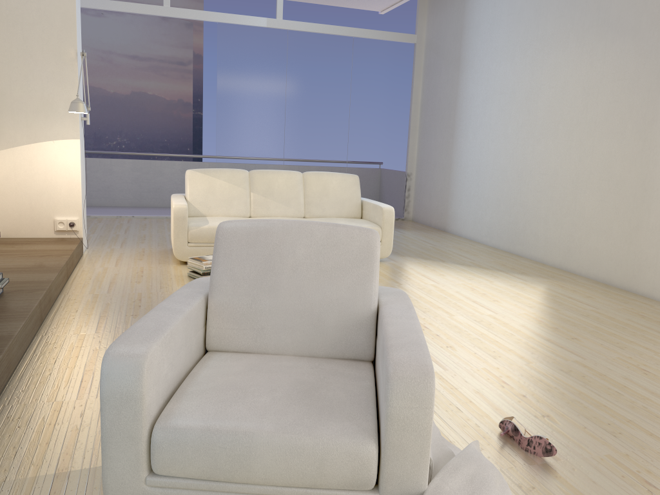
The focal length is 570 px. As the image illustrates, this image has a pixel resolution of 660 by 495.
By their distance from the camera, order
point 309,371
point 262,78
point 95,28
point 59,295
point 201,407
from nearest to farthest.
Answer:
1. point 201,407
2. point 309,371
3. point 59,295
4. point 262,78
5. point 95,28

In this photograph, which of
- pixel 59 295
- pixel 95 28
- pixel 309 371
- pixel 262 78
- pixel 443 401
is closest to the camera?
pixel 309 371

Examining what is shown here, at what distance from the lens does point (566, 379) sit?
299cm

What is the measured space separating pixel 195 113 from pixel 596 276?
40.6 ft

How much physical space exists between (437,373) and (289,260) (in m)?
1.29

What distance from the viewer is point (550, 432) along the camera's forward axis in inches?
94.8

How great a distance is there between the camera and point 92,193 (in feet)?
29.0

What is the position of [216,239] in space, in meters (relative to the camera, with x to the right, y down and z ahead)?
(-0.43, -0.03, 2.16)

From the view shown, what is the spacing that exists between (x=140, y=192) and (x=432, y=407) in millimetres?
8322

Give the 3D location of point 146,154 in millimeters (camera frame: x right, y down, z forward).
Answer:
(-2886, -1466, 8997)

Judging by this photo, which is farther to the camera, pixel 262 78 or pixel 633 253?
pixel 262 78

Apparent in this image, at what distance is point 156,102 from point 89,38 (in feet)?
6.88

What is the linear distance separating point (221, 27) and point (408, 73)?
2900 mm

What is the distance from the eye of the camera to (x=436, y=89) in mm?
8442

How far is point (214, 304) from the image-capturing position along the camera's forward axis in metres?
2.10

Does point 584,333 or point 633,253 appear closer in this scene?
point 584,333

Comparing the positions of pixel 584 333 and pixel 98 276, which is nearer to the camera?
pixel 584 333

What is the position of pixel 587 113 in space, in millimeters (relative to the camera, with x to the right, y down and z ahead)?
(2482, -1289, 5511)

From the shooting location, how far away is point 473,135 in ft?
24.5

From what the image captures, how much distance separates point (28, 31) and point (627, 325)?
5.43 meters

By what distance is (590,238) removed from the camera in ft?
18.0

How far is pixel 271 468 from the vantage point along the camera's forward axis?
156cm

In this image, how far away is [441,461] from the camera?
1765mm
